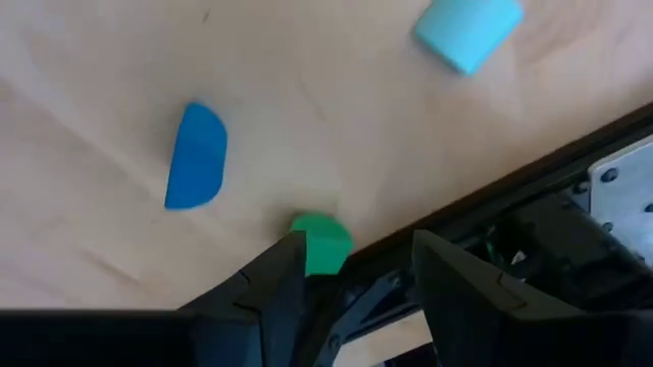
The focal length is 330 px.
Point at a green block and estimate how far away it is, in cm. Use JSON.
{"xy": [330, 243], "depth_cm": 19.0}
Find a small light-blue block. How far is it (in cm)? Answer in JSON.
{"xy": [463, 27], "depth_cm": 13.0}
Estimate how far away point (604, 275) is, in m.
0.150
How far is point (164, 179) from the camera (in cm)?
16.6
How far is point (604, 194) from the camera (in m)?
0.198
